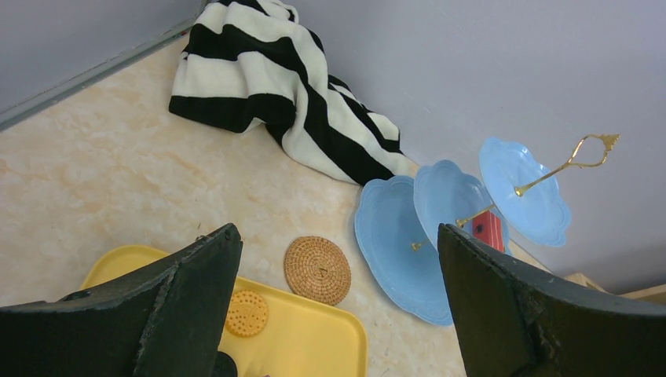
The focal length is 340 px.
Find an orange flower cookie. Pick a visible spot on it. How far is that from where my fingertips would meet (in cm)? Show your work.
Where the fingertips would meet: pixel (338, 232), depth ~ 14.9 cm
Orange flower cookie: pixel (248, 308), depth ~ 36.2 cm
Forward = object depth - fingertip depth = 36.2 - 14.9 = 21.3 cm
Right of the fingertips ~ -9.6 cm
Down from the fingertips ~ 10.9 cm
Straight-line distance = sqrt(forward**2 + right**2 + down**2) = sqrt(21.3**2 + (-9.6)**2 + 10.9**2) = 25.8 cm
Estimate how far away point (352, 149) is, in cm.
55.7
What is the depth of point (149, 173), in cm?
39.9
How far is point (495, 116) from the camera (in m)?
0.64
